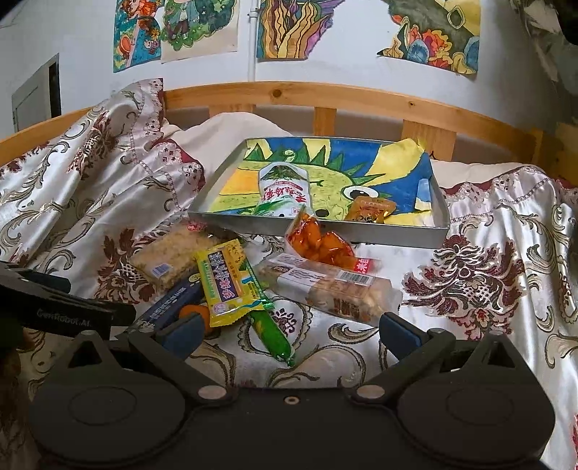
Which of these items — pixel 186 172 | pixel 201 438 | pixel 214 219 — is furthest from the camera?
pixel 186 172

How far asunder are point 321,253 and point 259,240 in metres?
0.10

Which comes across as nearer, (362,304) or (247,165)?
(362,304)

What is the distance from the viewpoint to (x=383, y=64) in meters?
0.47

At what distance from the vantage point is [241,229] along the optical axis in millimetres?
353

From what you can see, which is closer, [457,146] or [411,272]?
[411,272]

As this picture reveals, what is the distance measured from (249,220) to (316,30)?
19.43 inches

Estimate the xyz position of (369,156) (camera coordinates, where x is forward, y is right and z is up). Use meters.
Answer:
(0.478, 0.146, 0.175)

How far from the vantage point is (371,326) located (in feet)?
0.67

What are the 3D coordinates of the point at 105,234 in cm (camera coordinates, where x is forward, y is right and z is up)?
(30.1, -25.1, 1.9)

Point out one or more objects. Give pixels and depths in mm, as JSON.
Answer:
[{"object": "small orange packet", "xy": [369, 209], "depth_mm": 367}, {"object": "tray", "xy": [439, 213], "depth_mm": 332}, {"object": "yellow bar", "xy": [226, 282], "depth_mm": 248}, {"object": "white pouch", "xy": [284, 193], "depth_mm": 385}]

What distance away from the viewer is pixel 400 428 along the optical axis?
4.3 centimetres

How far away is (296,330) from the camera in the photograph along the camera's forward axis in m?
0.23

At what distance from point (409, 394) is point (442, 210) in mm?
336

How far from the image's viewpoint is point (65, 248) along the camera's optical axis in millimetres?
248

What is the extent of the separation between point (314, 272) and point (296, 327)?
0.05 m

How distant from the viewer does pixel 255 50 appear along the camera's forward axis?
1.729 feet

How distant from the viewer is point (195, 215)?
0.36m
